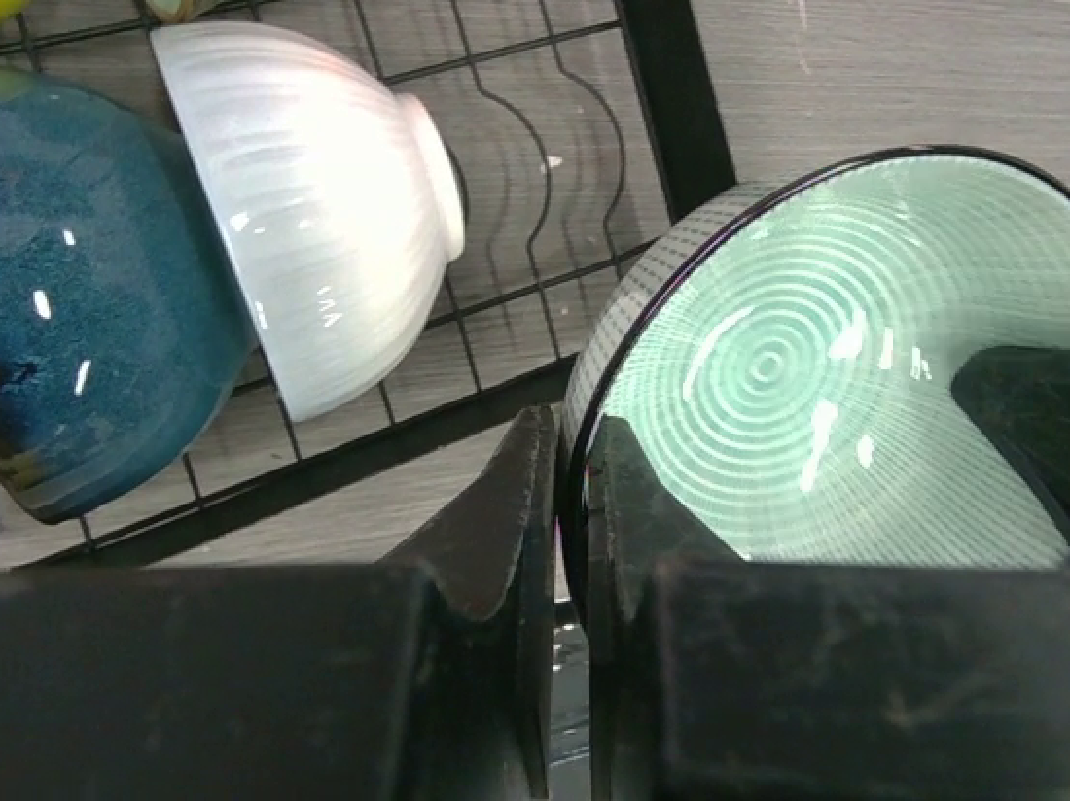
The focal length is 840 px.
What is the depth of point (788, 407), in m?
0.177
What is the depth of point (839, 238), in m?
0.159
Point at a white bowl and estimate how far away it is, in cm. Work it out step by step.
Pixel: (323, 218)
Opposite edges: (272, 25), (398, 364)
Span in pixels = √((398 - 272)² + (364 - 25)²) = 362 px
Physical span ≈ 9.7 cm
Distance = focal length × physical span / span in pixels = 840 × 9.7 / 362 = 22.5 cm
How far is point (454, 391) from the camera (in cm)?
34.6
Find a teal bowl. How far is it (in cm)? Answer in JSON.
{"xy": [51, 315], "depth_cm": 17.9}
